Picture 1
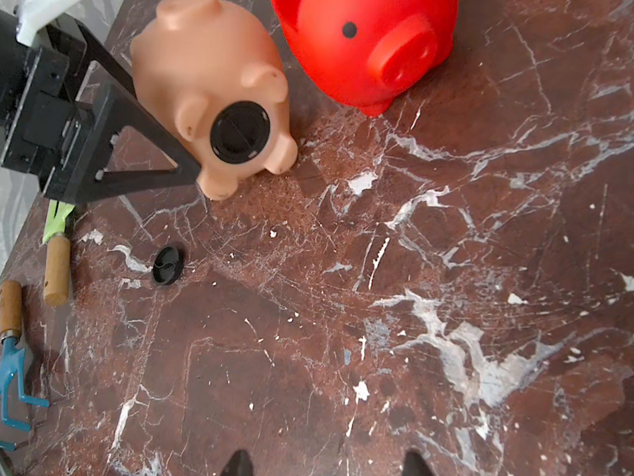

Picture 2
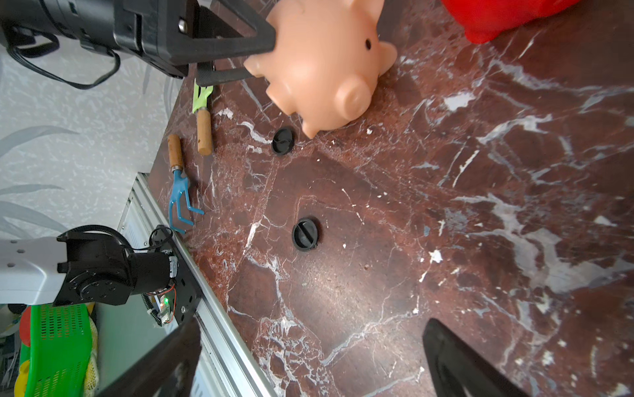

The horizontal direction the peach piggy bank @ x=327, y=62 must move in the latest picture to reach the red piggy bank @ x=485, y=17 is right.
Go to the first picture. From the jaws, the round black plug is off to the left as seen in the photo.
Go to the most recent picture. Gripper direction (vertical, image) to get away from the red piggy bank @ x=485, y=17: down.
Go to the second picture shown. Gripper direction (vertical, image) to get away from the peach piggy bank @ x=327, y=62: down.
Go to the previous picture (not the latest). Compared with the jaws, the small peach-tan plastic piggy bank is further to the left in the image.
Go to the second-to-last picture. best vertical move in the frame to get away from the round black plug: down
